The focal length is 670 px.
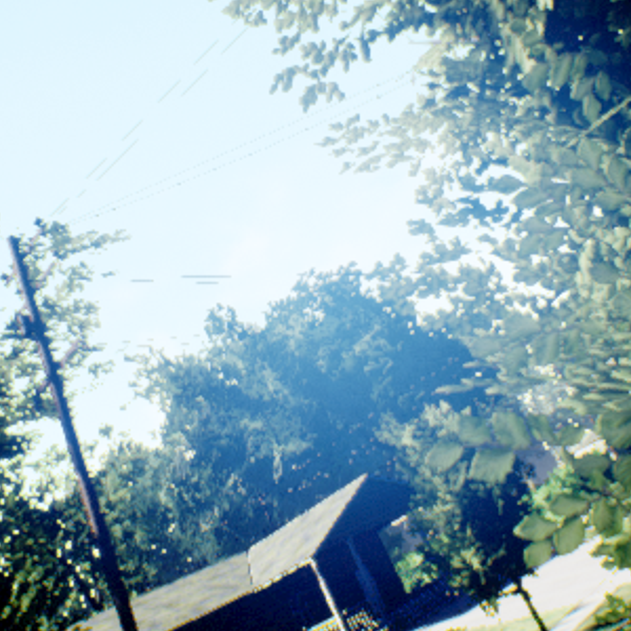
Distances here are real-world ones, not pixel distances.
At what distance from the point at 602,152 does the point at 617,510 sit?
0.97 metres

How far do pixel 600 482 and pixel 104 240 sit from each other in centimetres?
1450

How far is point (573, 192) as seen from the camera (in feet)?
7.01

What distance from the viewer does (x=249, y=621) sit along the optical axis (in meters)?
33.0

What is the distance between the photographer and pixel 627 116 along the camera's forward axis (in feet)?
7.97

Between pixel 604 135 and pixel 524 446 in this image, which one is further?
pixel 604 135

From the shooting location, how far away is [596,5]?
2.21 meters

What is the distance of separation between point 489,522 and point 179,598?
21332 millimetres

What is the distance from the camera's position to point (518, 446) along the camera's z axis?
1896 millimetres

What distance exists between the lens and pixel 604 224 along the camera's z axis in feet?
8.65

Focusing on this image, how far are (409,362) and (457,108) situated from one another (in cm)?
7760

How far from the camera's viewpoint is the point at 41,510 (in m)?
61.3

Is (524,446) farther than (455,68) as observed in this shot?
No

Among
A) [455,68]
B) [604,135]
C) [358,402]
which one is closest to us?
[604,135]

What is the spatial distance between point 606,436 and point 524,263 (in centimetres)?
124

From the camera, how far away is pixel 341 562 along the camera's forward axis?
3842 centimetres

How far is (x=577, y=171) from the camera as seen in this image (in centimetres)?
195

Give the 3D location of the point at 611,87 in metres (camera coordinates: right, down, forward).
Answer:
(1.03, -0.81, 2.33)

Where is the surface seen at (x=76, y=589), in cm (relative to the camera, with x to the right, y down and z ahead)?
(-2028, 2256, 5923)

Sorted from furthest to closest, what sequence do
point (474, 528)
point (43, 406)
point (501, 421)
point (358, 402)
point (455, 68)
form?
point (358, 402)
point (43, 406)
point (474, 528)
point (455, 68)
point (501, 421)

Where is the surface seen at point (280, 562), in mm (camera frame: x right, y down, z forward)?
(-1733, 11031, 32849)

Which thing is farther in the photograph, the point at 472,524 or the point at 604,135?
the point at 472,524

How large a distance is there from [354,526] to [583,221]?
3235 cm
